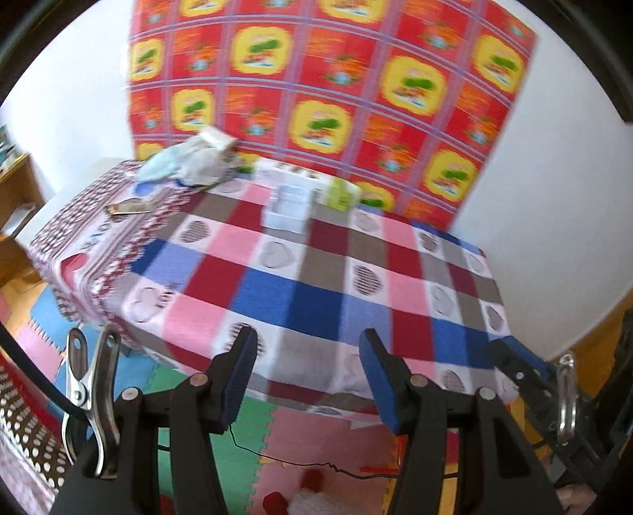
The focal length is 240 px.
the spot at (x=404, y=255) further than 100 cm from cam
no

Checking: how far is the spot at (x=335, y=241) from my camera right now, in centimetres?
42.4 cm

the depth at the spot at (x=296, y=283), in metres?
0.349 m

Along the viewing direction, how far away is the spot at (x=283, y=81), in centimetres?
35.8 cm

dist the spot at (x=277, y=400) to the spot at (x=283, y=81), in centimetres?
55.0 cm

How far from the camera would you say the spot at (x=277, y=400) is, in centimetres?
31.7 cm

